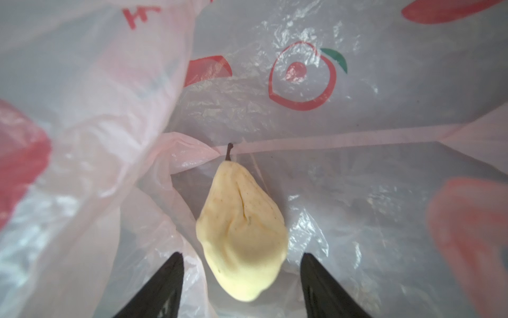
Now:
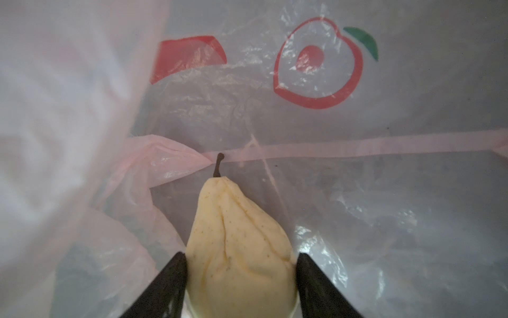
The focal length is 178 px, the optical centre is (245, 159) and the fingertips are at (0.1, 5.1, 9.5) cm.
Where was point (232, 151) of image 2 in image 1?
[236, 145]
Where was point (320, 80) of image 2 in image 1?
[304, 88]
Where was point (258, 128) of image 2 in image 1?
[257, 127]
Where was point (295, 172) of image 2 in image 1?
[286, 161]
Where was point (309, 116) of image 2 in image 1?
[297, 117]
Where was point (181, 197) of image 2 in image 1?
[195, 183]
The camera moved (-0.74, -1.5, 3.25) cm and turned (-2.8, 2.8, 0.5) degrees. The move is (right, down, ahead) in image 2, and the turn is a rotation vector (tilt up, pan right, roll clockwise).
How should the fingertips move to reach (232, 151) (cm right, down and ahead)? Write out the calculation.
In image 1: (236, 145)
Lens distortion: small, but non-square pixels can throw off triangulation
Depth ~ 13.2 cm
Right of the camera = (x - centre x) * depth / focal length = (232 - 245) * 13.2 / 178 = -1.0 cm
Down from the camera = (y - centre y) * depth / focal length = (151 - 159) * 13.2 / 178 = -0.6 cm
Offset = (right, down, depth) - fingertips = (-1.0, -0.6, 13.2) - (0.1, 5.1, 9.5) = (-1.1, -5.7, 3.7) cm
Would closing now pinch that exact spot? no
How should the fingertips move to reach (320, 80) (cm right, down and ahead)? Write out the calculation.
In image 1: (304, 88)
Lens distortion: small
Corrected for the turn = (304, 88) rotated by (2.8, -2.8, -0.5) degrees = (295, 78)
Disparity in x = 295 - 320 = -25 px
Pixels from centre = 295 - 245 = 50 px
Depth = (focal length * move right - pixels from centre * move ahead) / disparity = (178 * (-0.74) - 50 * 3.25) / (-25) = (-131.72 - 162.5) / (-25) = -294.22 / (-25) = 11.8 cm
Right of the camera ~ 5.0 cm
Down from the camera ~ -4.9 cm
Offset = (right, down, depth) - fingertips = (5.0, -4.9, 11.8) - (0.1, 5.1, 9.5) = (4.9, -10.0, 2.3) cm
Would closing now pinch that exact spot? no
